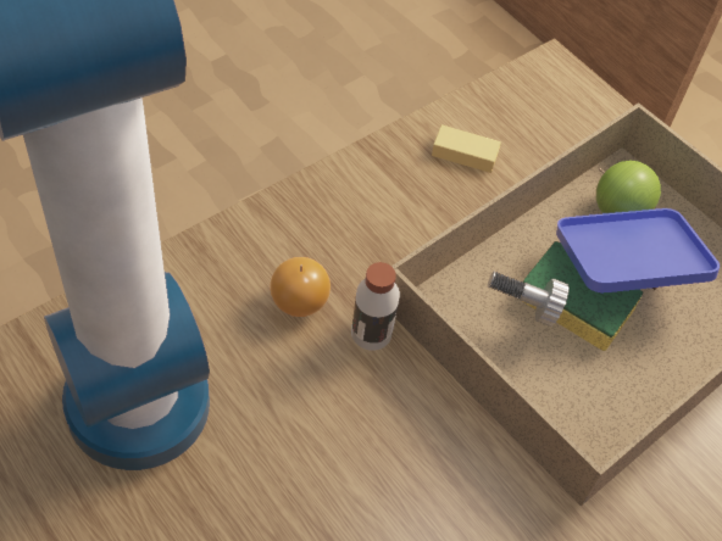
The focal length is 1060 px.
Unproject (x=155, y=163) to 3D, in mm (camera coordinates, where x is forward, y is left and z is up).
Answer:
(2375, 460, 239)

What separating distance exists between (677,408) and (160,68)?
63.6 centimetres

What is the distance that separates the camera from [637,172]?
1216 millimetres

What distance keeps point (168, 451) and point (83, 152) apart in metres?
0.411

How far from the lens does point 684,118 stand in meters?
2.587

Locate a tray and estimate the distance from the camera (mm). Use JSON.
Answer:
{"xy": [636, 250], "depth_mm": 1173}

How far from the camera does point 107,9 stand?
24.57 inches

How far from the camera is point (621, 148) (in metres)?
1.338

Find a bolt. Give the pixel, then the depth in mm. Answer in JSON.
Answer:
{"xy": [540, 297], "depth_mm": 1117}

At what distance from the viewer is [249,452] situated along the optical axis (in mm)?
1061

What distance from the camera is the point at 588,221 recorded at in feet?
3.968

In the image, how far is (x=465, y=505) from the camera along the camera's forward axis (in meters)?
1.046

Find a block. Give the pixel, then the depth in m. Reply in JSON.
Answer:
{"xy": [466, 149], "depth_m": 1.291}

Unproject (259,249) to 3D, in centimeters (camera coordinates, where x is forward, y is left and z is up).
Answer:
(120.7, 11.6, 2.4)

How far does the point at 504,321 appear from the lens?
1.173 metres

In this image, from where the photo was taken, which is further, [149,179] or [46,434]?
[46,434]

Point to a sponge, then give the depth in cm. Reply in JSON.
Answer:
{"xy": [584, 302], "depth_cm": 115.2}

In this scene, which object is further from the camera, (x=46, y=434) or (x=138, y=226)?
(x=46, y=434)

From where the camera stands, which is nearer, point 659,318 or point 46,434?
point 46,434

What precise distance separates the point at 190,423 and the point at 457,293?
0.339 metres

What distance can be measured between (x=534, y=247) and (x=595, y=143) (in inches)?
5.89
